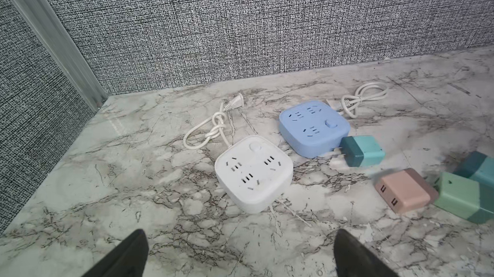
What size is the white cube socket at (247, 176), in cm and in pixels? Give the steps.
True span: about 10.0 cm
Edges: (228, 195), (278, 148)
Span in the image = sqrt((278 - 228)^2 + (195 - 148)^2) = 69 px
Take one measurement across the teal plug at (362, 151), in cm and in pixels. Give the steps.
True span: about 4.4 cm
Edges: (361, 136), (363, 166)
Span in the image = sqrt((363 - 361)^2 + (166 - 136)^2) = 30 px
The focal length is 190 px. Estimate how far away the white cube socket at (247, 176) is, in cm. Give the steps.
Depth = focal length * true span / span in the image = 190 * 10.0 / 69 = 27.5 cm
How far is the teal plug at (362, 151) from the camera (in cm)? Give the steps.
Depth = focal length * true span / span in the image = 190 * 4.4 / 30 = 27.9 cm
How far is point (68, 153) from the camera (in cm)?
39.2
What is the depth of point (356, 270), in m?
0.075
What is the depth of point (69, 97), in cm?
50.1
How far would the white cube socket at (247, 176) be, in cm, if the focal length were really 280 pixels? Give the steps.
Depth = focal length * true span / span in the image = 280 * 10.0 / 69 = 40.6 cm
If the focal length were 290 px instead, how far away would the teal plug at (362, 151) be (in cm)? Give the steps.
Depth = focal length * true span / span in the image = 290 * 4.4 / 30 = 42.5 cm
